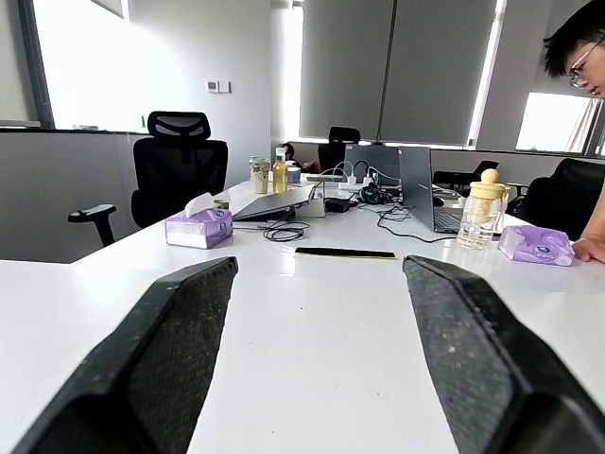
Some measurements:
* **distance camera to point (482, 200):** 66 centimeters
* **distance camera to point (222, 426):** 24 centimeters
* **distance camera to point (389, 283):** 50 centimeters
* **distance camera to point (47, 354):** 30 centimeters
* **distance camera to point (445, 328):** 7 centimeters
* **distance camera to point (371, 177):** 136 centimeters
